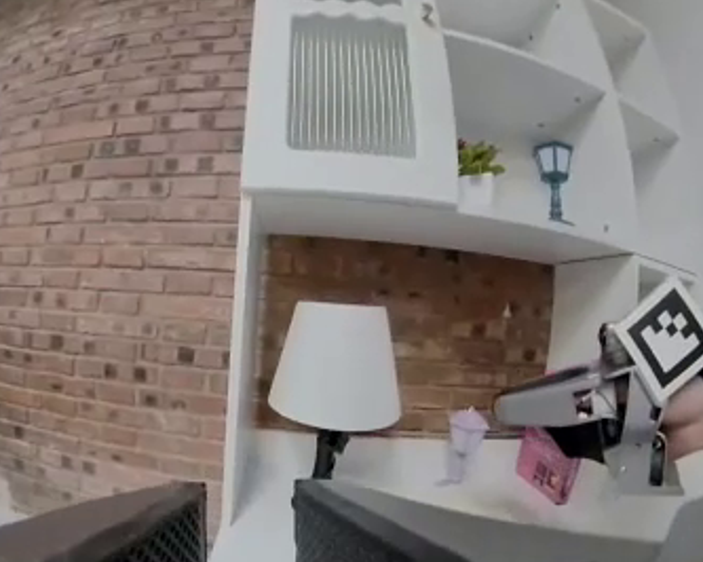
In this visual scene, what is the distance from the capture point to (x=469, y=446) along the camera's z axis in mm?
576

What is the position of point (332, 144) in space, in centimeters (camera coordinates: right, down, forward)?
(-2.0, -18.9, 43.7)

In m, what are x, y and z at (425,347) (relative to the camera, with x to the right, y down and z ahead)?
(0.181, 0.156, 0.782)

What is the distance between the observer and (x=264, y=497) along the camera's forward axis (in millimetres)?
481

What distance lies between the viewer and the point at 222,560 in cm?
30.8

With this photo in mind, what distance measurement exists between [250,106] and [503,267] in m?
0.706

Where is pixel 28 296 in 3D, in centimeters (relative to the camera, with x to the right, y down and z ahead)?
(-84.6, 1.9, 56.5)

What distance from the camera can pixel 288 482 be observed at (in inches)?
21.51

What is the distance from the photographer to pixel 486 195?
1.719 feet

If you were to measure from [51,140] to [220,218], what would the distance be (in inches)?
22.77

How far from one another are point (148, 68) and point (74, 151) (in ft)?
1.013

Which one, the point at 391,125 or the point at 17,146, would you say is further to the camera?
the point at 17,146

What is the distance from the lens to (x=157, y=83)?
682 millimetres

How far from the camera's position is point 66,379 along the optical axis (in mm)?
578

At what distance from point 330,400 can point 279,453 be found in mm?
302

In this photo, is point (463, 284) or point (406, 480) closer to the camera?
point (406, 480)

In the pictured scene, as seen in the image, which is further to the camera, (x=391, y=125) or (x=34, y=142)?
(x=34, y=142)

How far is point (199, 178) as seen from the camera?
693 millimetres

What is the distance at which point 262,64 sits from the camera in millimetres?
421

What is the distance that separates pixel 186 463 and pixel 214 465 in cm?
7.3

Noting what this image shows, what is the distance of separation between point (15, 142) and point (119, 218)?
486 millimetres
